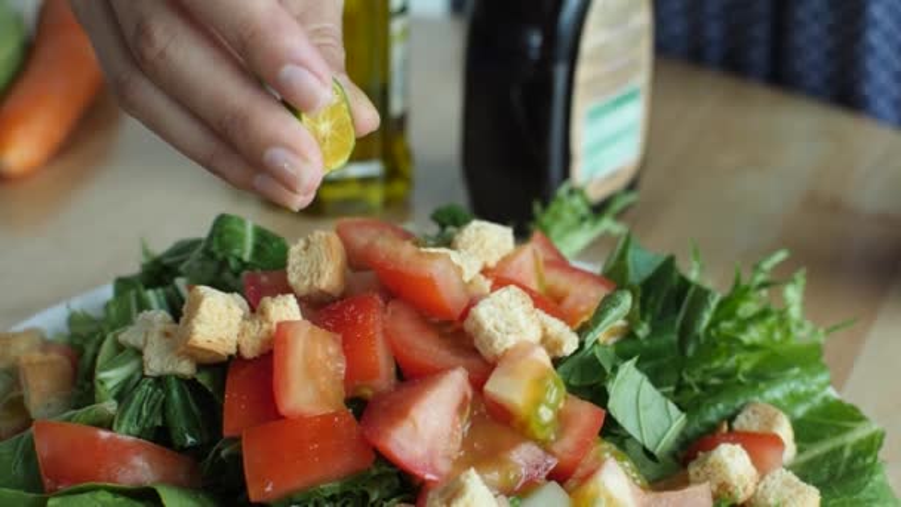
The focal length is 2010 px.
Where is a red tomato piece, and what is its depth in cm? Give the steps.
Location: (105, 458)
Edges: (34, 448), (199, 472)
Size in the image = √((199 − 34)² + (472 − 448)²) = 167 px
True size ≈ 4.4 cm
Distance from the camera = focal length × true size / size in the image = 2010 × 4.4 / 167 = 53.0 cm
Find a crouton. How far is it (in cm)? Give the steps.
Location: (503, 322)
Edges: (473, 340), (531, 304)
Size in the image = √((531 − 473)² + (340 − 304)²) = 68 px
True size ≈ 1.8 cm
Distance from the camera = focal length × true size / size in the image = 2010 × 1.8 / 68 = 53.2 cm
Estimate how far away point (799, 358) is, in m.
0.615
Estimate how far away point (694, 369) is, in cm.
60.8
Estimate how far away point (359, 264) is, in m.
0.578
